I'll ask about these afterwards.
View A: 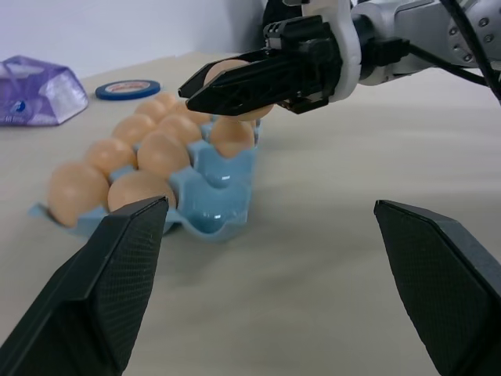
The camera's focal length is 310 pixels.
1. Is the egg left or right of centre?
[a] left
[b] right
a
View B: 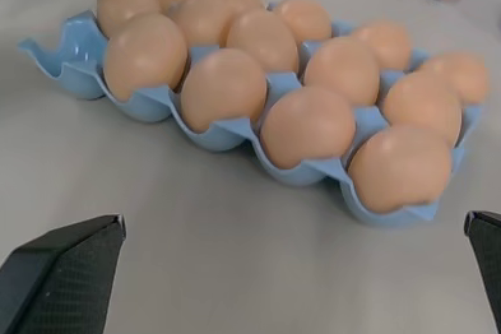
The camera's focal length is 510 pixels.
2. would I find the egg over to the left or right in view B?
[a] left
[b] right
b
